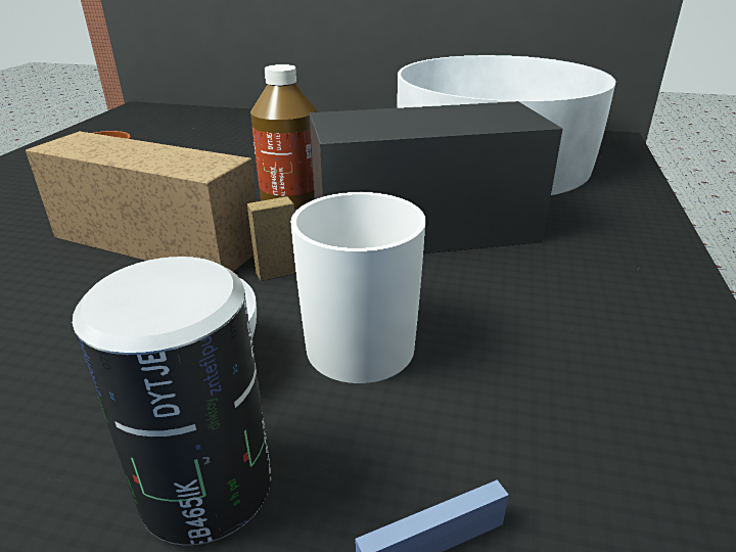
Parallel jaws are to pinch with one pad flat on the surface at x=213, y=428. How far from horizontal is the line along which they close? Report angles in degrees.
0
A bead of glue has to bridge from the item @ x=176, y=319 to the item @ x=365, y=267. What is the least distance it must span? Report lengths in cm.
7
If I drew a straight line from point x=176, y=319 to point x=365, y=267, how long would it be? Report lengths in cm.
12
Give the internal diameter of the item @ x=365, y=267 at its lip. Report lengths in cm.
7
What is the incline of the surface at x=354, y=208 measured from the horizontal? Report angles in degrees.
89
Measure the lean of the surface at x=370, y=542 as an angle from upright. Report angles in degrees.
90
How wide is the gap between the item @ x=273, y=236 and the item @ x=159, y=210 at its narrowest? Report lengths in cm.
2
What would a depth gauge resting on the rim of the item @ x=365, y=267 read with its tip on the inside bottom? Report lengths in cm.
9
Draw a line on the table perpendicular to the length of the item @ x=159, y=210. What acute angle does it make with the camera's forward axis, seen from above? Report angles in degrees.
24
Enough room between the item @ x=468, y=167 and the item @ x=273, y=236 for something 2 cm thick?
Yes
